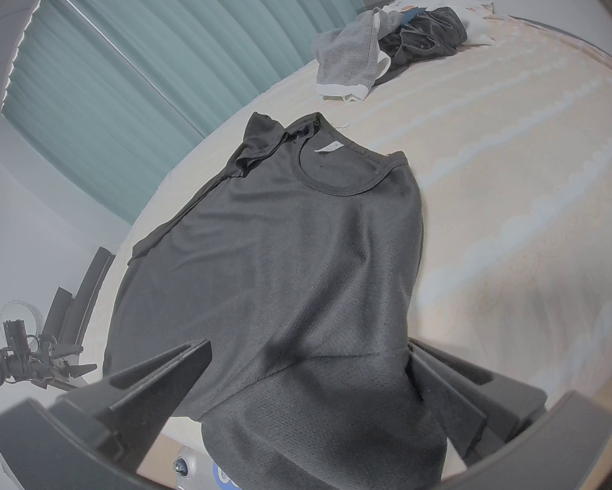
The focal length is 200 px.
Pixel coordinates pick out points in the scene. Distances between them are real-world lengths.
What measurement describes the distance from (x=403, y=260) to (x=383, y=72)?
12.99 inches

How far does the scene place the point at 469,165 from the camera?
12.0cm

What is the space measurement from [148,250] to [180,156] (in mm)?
1583

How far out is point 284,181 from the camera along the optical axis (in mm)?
233

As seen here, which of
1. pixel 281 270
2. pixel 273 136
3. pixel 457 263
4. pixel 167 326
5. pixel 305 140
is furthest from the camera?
pixel 273 136

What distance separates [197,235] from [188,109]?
161.0cm

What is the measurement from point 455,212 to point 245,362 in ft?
0.592

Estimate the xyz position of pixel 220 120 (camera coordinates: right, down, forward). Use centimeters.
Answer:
(-69.5, -102.4, 135.9)

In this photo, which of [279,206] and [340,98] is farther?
[340,98]

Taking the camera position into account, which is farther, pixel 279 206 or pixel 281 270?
pixel 279 206

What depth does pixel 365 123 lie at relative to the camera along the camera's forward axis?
0.219m

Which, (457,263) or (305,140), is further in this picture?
(305,140)

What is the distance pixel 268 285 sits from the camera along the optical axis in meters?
0.158

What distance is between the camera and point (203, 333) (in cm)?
16.8

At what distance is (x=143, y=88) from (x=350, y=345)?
201.9 cm

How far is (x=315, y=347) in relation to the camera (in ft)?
0.354

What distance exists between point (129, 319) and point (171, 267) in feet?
0.559

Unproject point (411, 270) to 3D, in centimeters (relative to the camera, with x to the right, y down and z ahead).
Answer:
(6.1, 1.5, 10.6)

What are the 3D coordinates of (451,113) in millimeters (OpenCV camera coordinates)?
(156, -138, 155)

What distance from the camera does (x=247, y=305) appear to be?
6.26 inches

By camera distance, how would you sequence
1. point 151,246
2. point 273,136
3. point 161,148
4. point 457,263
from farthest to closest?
point 161,148 → point 151,246 → point 273,136 → point 457,263

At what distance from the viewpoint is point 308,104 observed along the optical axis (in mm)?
370

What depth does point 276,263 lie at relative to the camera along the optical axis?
168mm
